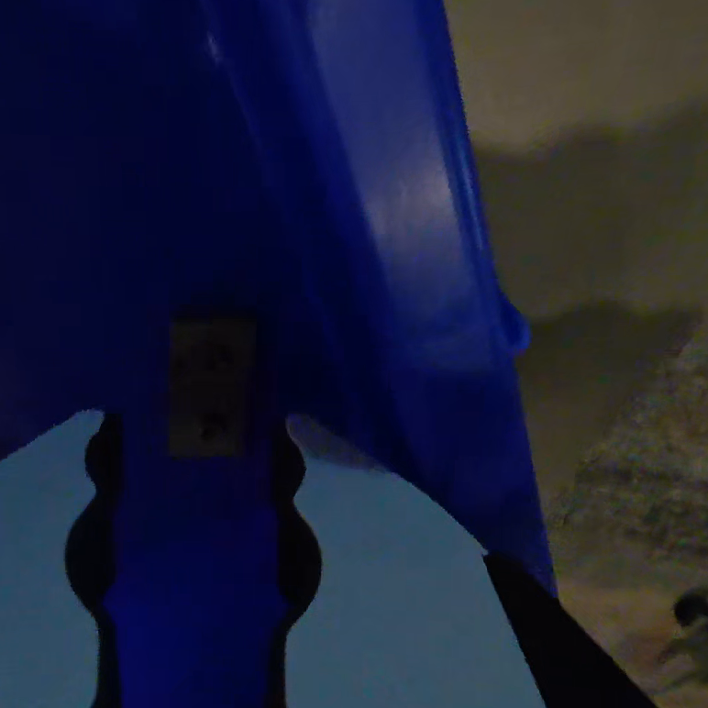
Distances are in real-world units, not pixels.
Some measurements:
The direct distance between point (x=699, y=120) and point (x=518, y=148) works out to 31 mm.
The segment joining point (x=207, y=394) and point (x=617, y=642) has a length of 1617 mm.
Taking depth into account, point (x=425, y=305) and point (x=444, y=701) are 46 mm apart.
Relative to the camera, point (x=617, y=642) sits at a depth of 1550 mm.
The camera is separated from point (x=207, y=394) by 145 mm.
